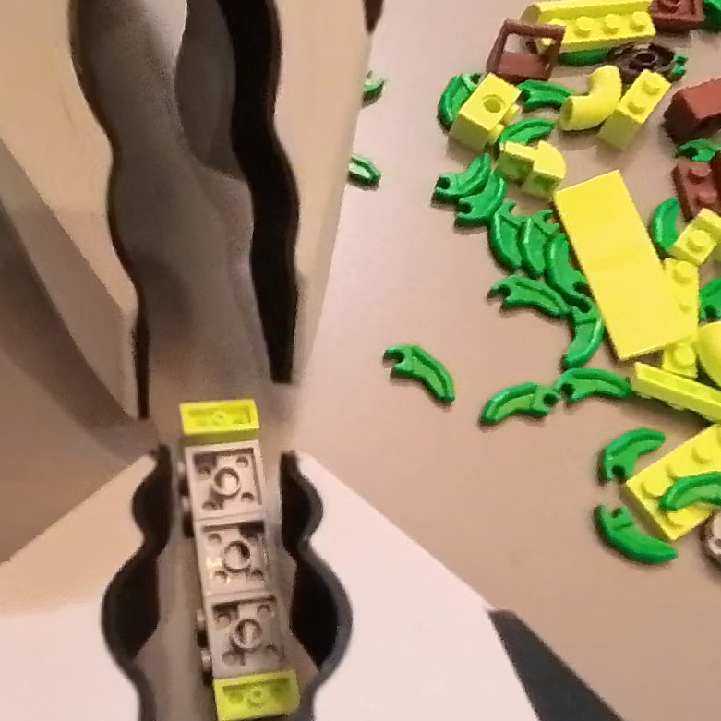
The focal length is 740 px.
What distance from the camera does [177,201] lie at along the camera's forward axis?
7.67 inches

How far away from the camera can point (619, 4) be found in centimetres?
24.2

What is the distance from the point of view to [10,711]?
67 millimetres

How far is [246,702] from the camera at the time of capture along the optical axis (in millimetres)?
130

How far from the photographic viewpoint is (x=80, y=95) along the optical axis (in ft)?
0.42

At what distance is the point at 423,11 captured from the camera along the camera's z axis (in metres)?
0.24
